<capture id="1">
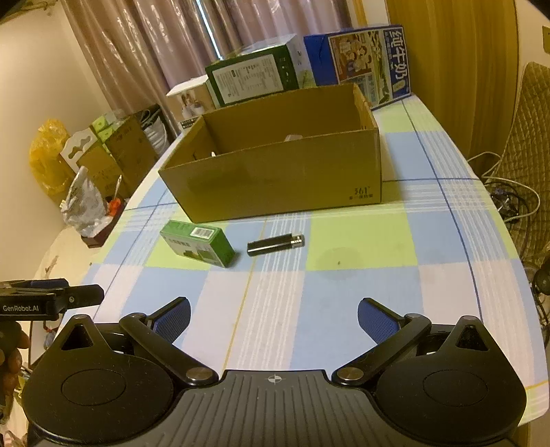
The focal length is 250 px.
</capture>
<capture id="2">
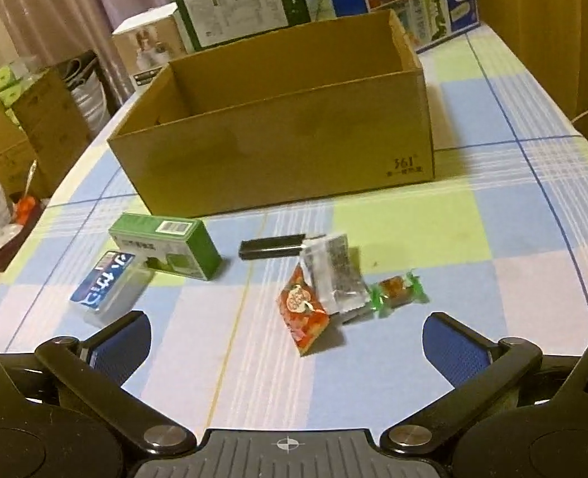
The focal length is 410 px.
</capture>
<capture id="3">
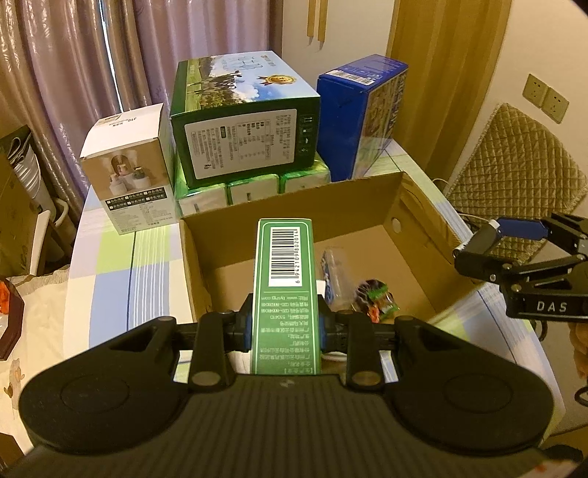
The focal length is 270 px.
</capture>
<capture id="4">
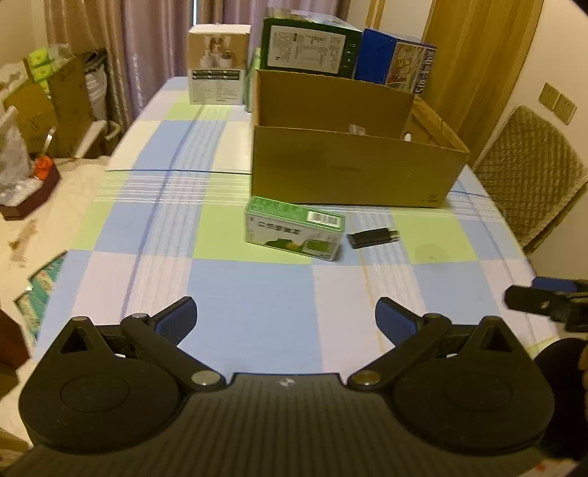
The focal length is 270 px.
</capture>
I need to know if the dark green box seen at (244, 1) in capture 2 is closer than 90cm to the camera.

Yes.

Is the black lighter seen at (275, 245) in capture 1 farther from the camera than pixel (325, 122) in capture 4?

No.

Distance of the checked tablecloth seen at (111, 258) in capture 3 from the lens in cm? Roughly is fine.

42

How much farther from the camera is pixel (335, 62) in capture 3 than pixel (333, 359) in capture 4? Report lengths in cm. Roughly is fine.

49

